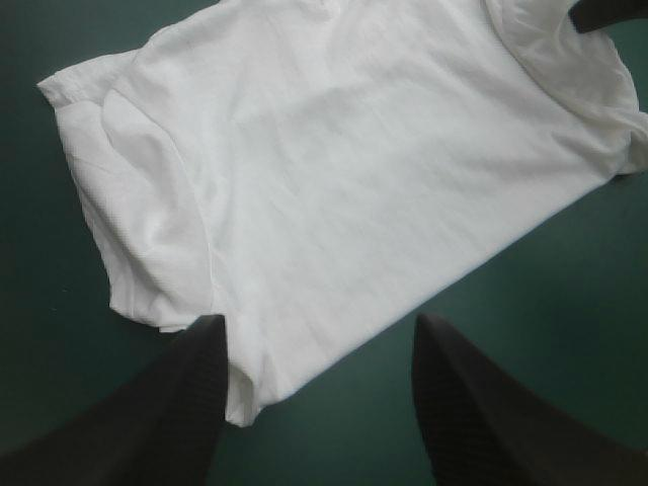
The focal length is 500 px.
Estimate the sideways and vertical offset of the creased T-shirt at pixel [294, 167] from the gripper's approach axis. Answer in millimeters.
It's 19 mm to the left and 28 mm down in the gripper's frame.
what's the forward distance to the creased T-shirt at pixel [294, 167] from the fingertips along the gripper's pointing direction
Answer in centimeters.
I'd say 27.2 cm.
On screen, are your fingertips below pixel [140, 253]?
Yes.
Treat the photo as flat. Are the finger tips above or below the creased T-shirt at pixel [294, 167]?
The finger tips appear below the creased T-shirt at pixel [294, 167] in the photo.
